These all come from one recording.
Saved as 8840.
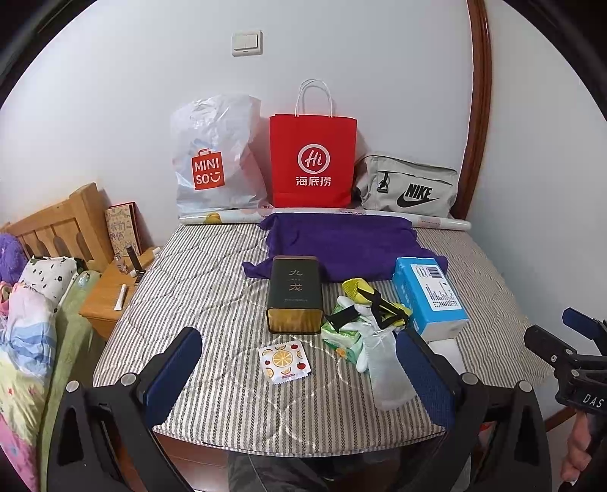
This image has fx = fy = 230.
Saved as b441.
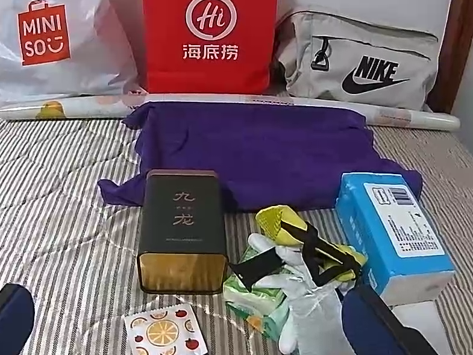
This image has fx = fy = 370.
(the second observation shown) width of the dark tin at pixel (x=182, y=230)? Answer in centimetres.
That'd be about 7.7 cm.
